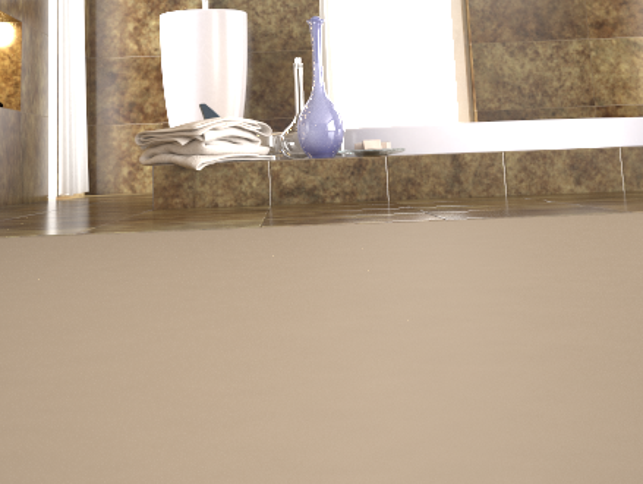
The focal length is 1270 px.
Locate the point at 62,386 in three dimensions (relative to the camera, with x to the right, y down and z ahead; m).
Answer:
(-0.13, 0.07, 0.69)

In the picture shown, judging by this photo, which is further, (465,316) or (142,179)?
(142,179)

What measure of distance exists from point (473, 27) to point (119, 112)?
1967 millimetres

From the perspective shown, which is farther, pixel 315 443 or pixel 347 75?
pixel 347 75

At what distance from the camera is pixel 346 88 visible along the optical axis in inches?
269

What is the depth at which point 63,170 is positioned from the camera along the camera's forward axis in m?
5.79

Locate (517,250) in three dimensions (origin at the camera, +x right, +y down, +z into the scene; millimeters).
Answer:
(228, 6, 1551)

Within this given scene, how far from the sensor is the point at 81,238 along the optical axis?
7.33 ft

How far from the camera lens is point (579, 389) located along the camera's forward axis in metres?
0.63

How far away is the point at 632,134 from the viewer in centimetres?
396

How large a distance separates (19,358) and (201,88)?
18.8 feet

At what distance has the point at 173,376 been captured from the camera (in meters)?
0.71

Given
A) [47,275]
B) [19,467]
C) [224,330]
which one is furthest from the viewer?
[47,275]

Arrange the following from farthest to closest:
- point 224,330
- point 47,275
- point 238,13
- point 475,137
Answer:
point 238,13, point 475,137, point 47,275, point 224,330

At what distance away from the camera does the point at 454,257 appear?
1.47 meters

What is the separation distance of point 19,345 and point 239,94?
18.9ft

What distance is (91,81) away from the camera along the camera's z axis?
6.85m

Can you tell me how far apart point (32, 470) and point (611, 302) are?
567 mm

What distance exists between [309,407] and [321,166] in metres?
3.11

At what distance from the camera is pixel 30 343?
0.86 meters

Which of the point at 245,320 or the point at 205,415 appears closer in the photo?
the point at 205,415

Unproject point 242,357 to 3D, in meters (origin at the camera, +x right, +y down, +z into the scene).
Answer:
(-0.05, 0.06, 0.77)

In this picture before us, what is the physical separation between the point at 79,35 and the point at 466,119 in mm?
2158
